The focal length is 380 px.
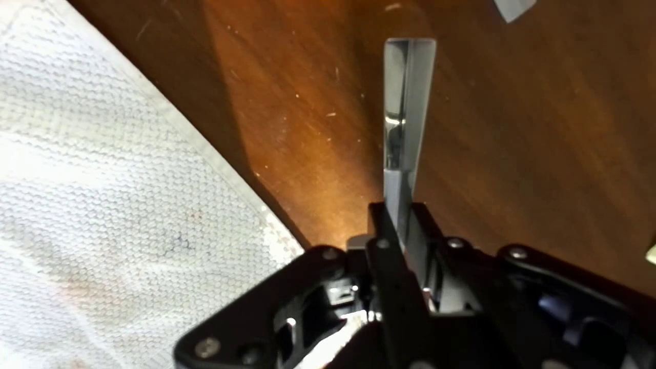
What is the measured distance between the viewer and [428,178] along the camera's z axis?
0.21 m

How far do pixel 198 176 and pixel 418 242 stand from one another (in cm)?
12.9

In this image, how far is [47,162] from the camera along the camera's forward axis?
20.2 cm

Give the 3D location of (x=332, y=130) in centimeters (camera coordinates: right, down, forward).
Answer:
(0.1, -3.1, 20.2)

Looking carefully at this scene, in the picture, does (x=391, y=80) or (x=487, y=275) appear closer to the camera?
(x=487, y=275)

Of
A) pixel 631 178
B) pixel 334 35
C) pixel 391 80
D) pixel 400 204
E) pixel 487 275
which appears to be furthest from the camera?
pixel 631 178

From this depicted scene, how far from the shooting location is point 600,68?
18.6cm

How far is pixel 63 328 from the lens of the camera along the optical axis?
0.845 feet

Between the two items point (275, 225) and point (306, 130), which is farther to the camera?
point (275, 225)

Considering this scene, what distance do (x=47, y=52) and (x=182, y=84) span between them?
0.213 ft

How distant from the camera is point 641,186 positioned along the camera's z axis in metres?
0.21

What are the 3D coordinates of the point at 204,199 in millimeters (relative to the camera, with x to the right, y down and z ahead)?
(-73, 7, 217)

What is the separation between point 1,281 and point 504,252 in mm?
296

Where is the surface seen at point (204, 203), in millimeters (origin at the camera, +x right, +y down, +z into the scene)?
(-73, 9, 218)

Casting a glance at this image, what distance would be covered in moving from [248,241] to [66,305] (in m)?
0.14

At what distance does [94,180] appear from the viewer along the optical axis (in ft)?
0.69

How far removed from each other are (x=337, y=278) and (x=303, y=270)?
0.46 inches

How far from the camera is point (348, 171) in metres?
0.21

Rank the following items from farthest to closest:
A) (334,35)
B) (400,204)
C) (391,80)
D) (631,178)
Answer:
(631,178) → (334,35) → (400,204) → (391,80)

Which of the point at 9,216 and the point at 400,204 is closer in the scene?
the point at 400,204

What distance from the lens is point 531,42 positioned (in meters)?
0.18

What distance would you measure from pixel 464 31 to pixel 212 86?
0.421ft

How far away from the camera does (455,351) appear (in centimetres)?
8.4
